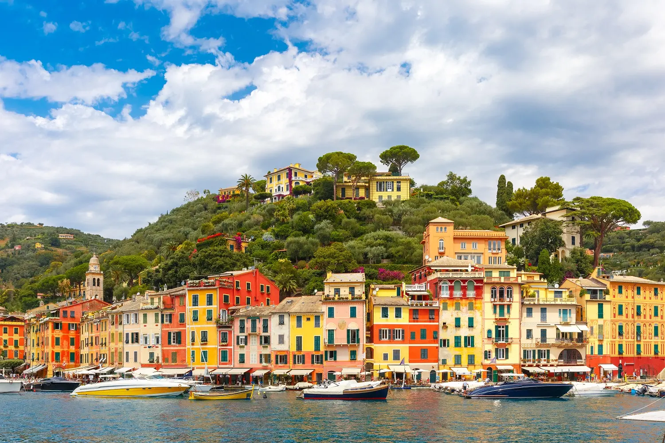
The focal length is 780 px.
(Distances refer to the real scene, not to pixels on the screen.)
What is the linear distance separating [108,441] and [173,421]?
326 inches

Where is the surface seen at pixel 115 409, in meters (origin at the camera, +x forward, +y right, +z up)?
(67.50, -18.78, -16.29)

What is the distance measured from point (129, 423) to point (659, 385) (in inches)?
2012

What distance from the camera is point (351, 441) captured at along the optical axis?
49.2 meters

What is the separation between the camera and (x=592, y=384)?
79.5 m

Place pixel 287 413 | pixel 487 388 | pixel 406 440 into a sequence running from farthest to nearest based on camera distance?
pixel 487 388, pixel 287 413, pixel 406 440

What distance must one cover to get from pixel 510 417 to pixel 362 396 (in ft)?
50.8

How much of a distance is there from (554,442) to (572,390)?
30797 millimetres

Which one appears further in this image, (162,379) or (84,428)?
(162,379)

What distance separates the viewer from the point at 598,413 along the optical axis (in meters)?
62.3

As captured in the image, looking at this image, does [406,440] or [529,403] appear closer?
[406,440]

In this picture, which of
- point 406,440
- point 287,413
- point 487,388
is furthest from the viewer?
point 487,388

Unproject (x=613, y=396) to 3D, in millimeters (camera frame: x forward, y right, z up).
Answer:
(78062, 28090, -17465)

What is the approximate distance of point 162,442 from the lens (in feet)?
163

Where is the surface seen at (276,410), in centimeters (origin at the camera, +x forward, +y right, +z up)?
(6369, -457, -1544)

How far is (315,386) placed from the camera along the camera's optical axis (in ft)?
241

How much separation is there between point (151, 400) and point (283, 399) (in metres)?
13.5

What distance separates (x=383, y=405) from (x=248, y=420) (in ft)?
45.0

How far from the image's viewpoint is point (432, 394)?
7694 cm

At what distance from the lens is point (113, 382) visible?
262ft

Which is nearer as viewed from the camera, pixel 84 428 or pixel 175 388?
pixel 84 428

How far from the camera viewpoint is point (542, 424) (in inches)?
2242

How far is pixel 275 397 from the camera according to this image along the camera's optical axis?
7600cm
